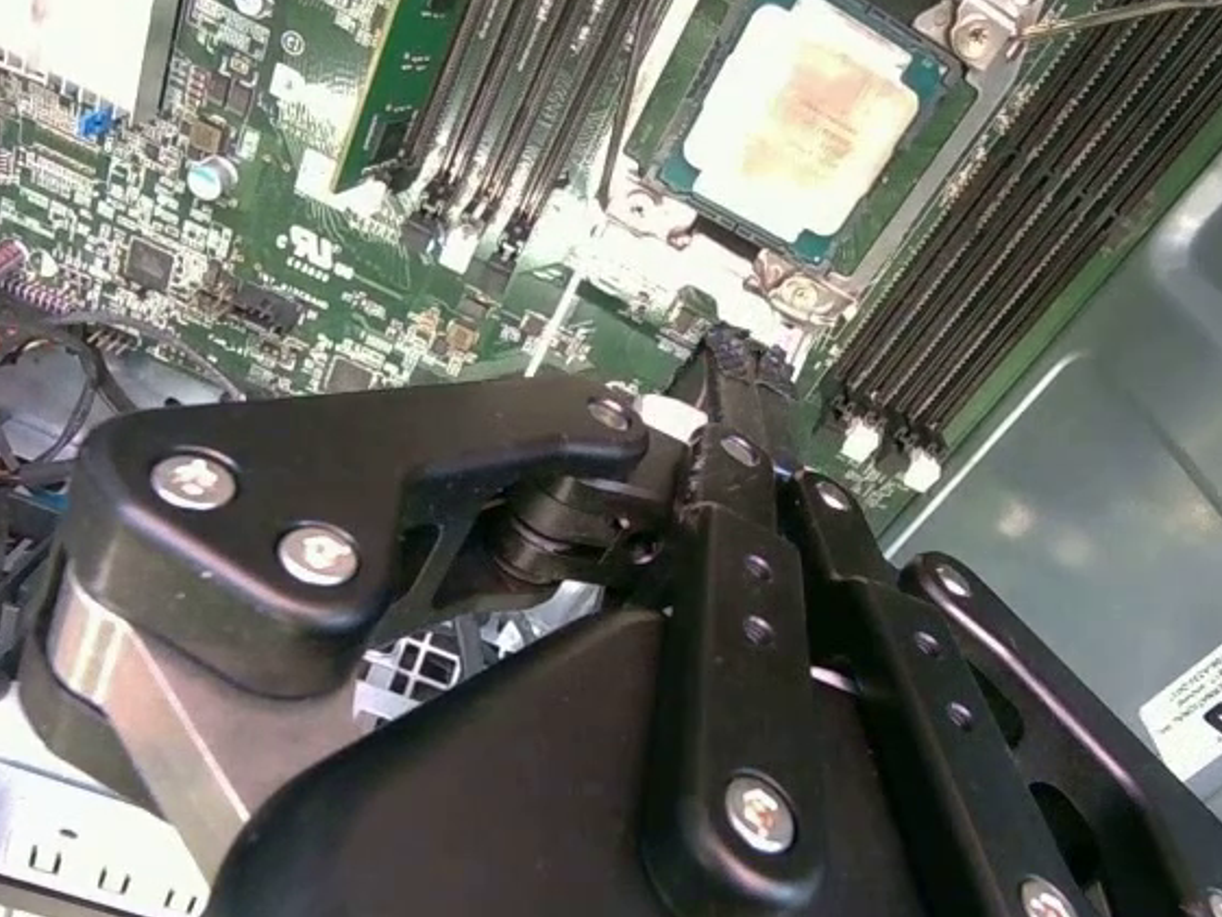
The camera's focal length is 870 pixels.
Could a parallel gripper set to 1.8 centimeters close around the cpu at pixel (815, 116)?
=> No
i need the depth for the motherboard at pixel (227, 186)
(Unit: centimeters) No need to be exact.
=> 21 centimeters
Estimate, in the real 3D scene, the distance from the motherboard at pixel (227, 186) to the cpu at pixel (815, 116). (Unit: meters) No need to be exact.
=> 0.14 meters
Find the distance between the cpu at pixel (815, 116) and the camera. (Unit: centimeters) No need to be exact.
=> 19 centimeters
